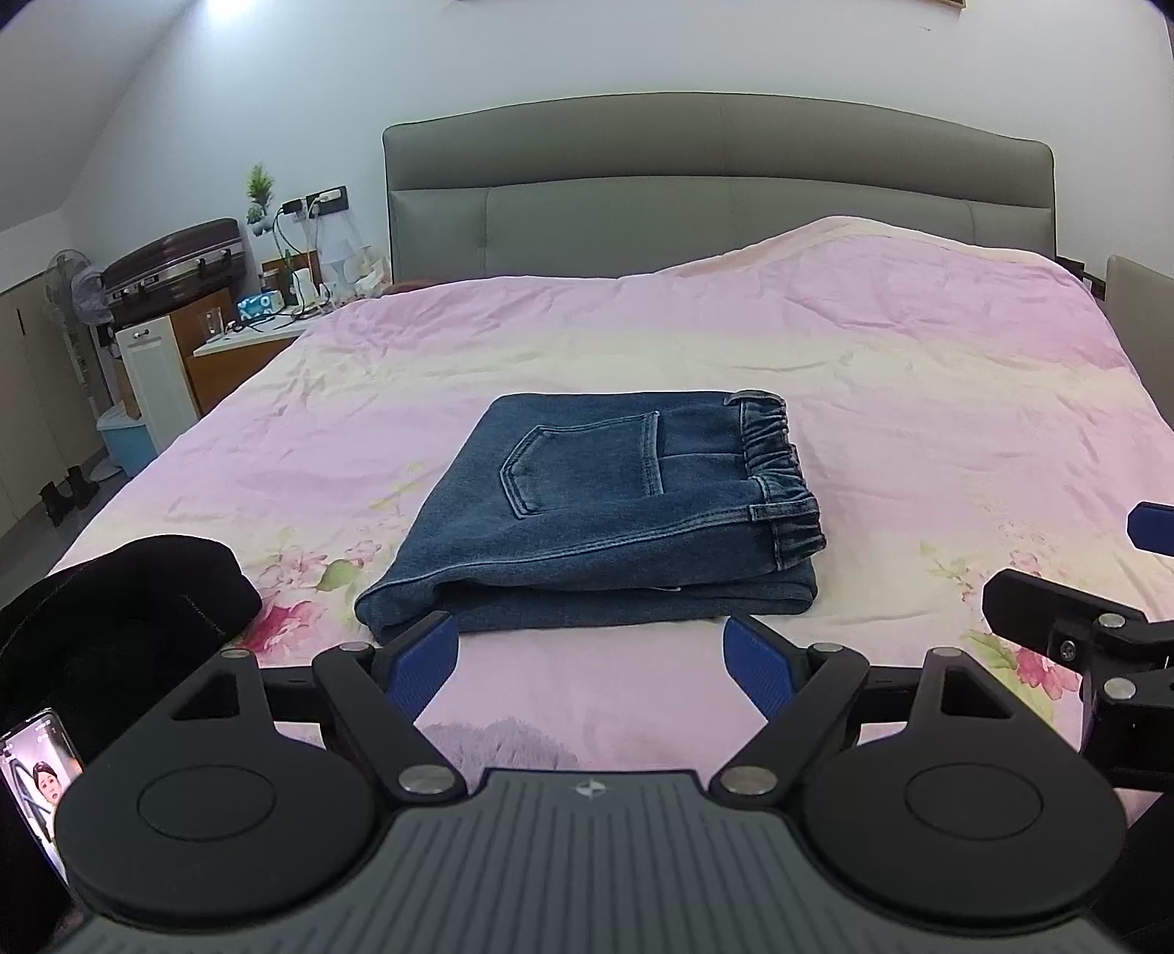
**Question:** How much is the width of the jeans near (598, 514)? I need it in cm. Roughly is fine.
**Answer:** around 28 cm

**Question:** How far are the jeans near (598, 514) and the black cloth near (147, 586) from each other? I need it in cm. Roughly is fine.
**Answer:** around 33 cm

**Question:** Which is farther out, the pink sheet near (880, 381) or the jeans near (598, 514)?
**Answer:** the pink sheet

